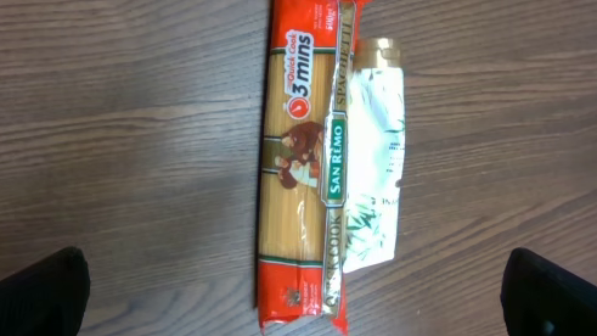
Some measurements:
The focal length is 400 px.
Align with the spaghetti packet at (317, 14): left or right? Reply in plain English.
That's right.
How far is the spaghetti packet at (317, 14) from me, looking through this camera? Reply in plain English.
33.3 cm, roughly.
